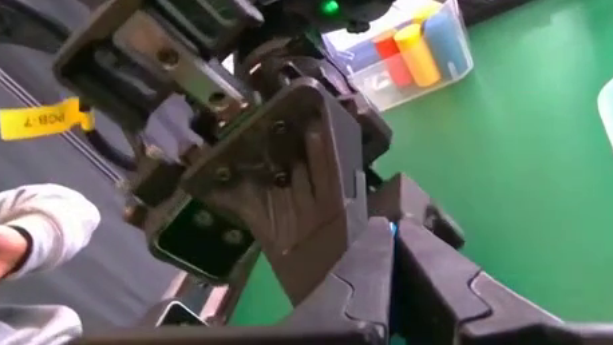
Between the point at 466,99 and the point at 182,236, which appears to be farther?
the point at 466,99

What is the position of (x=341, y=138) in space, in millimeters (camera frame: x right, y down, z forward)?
(12, -11, 145)

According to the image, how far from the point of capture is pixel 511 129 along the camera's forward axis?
1.100ft

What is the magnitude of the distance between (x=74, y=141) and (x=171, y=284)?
780 mm

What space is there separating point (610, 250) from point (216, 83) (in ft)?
0.703

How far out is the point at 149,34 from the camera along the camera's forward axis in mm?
139

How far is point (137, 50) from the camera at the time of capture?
0.141 metres

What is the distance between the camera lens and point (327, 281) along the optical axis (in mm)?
72

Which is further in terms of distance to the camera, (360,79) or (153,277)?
(153,277)

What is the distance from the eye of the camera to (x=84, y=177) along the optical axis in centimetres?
202.0

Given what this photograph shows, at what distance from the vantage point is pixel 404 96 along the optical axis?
1.537ft

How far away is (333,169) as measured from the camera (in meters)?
0.135

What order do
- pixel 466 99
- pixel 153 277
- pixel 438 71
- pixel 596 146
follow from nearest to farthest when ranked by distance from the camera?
pixel 596 146
pixel 466 99
pixel 438 71
pixel 153 277

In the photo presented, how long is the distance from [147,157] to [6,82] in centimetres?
208.0

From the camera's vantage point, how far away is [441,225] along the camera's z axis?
19.0 cm

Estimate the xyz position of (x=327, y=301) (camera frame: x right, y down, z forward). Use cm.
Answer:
(0.3, 1.9, 6.5)

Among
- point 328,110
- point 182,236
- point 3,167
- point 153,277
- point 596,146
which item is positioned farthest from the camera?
point 153,277

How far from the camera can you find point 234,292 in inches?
15.19

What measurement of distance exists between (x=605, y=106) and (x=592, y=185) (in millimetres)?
86

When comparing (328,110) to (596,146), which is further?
(596,146)

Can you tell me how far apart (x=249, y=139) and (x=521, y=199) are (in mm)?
208

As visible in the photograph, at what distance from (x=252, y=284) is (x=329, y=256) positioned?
10.58 inches

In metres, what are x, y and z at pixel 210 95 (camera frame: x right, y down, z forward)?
(-0.031, -0.025, 0.146)
